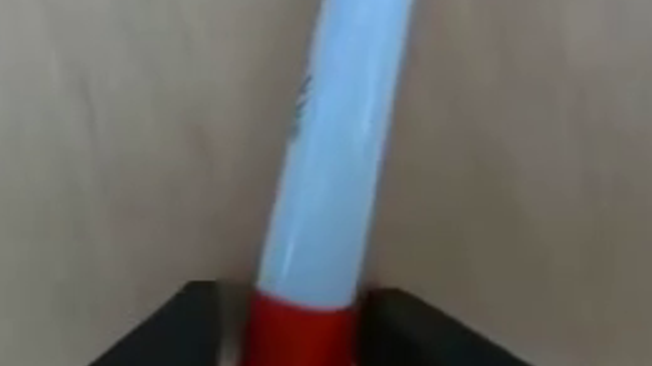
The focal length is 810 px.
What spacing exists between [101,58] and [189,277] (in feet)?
0.10

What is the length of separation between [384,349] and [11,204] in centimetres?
5.4

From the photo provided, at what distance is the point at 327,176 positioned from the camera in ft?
0.31

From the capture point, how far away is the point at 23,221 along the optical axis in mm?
108

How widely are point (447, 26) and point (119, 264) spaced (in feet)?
0.18

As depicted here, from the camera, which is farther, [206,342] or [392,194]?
[392,194]

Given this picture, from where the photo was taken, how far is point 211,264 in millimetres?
110

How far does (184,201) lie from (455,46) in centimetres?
4.1

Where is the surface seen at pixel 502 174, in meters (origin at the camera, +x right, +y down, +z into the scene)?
(0.023, -0.001, 0.110)

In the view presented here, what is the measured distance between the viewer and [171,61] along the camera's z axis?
4.18 inches

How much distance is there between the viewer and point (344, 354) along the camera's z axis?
10.0cm

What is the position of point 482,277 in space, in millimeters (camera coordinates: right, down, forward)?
(20, 12, 111)

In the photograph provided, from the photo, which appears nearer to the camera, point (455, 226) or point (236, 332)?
point (236, 332)

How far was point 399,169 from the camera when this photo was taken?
0.358 feet

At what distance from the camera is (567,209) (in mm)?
110

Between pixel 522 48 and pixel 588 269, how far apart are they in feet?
0.10

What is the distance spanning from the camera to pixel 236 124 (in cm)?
10.8

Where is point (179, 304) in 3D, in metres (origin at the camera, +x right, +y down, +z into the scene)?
(-0.017, 0.014, 0.092)

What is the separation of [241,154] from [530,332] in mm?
45

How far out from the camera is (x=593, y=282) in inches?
4.39
